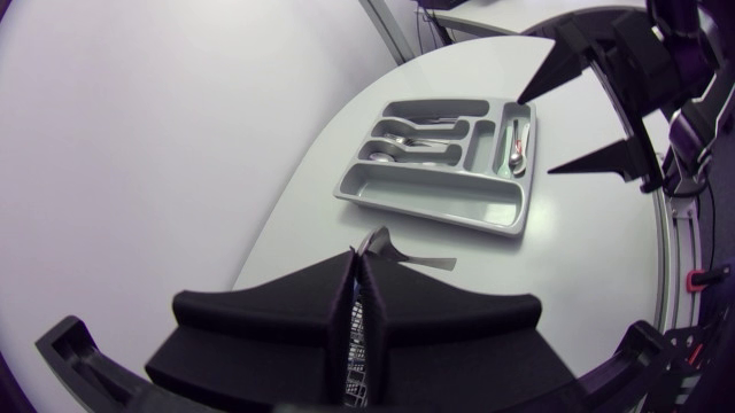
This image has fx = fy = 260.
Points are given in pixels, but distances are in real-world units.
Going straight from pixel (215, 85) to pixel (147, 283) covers 21.0 inches.
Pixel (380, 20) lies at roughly 29.1 inches from the camera.
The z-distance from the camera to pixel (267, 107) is 27.9 inches.
